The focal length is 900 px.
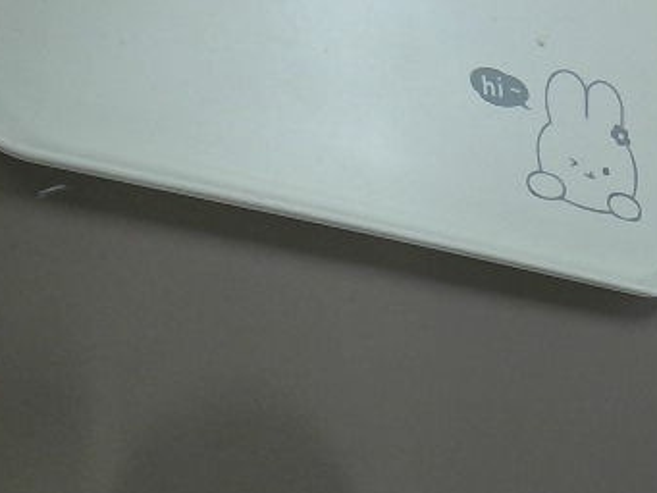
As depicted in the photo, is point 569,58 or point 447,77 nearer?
point 447,77

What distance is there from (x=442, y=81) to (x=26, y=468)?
20.9 cm

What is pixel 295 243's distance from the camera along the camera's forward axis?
0.32 metres

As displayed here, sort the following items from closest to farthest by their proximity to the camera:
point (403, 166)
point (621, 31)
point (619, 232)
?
point (403, 166) < point (619, 232) < point (621, 31)

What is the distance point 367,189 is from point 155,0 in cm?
9.7

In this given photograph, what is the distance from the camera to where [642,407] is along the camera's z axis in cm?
35.6

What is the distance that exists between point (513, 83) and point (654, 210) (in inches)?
3.34

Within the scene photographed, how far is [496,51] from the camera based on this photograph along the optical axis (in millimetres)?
375

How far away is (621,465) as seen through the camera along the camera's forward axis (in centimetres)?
34.4

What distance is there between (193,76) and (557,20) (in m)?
0.17

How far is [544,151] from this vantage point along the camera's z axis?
370mm

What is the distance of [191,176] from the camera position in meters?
0.31

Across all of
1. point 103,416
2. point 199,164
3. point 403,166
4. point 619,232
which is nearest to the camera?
point 103,416

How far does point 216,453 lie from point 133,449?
0.03m

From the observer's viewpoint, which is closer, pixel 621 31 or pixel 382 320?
pixel 382 320

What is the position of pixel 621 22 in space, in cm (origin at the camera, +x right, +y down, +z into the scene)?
(13.4, -10.3, 41.0)

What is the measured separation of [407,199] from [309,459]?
104 millimetres

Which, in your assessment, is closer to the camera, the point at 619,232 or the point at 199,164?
the point at 199,164

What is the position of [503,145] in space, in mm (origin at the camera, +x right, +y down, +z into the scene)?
(71, -41, 363)

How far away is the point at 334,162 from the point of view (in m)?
0.33

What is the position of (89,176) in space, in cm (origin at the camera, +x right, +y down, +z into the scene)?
(-7.5, -2.2, 29.5)

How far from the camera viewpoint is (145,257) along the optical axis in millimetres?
294

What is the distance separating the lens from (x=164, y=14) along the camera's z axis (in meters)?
0.32
